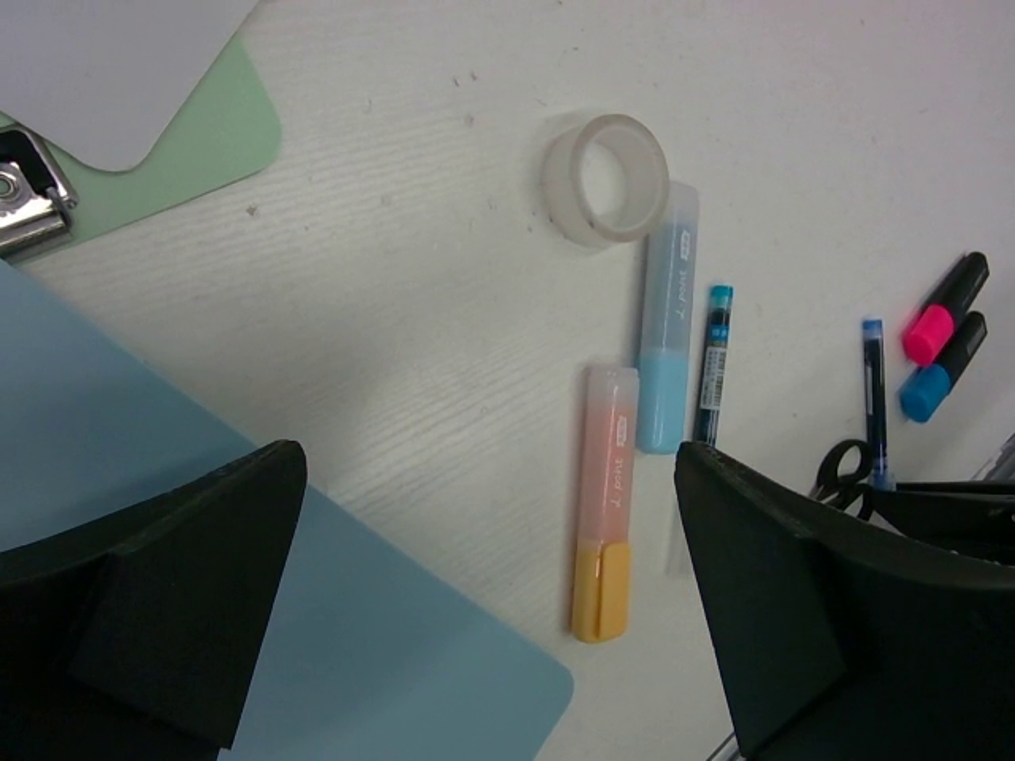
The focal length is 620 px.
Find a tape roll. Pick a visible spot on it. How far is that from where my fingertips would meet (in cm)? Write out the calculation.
Where the fingertips would meet: at (487, 456), depth ≈ 14.9 cm
Tape roll: at (636, 149), depth ≈ 25.1 cm
Forward = object depth − fingertip depth = 25.1 − 14.9 = 10.2 cm
Right of the fingertips ≈ 5.7 cm
Down from the fingertips ≈ -11.4 cm
Straight-line distance = √(forward² + right² + down²) = √(10.2² + 5.7² + (-11.4)²) = 16.3 cm
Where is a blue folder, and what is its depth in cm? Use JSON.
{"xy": [383, 666], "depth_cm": 21.3}
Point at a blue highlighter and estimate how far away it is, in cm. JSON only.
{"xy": [922, 395], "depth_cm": 39.2}
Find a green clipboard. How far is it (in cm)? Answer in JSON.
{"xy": [224, 135], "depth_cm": 18.0}
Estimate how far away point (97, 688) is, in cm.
7.6
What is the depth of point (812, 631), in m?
0.08
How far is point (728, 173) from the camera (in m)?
0.30
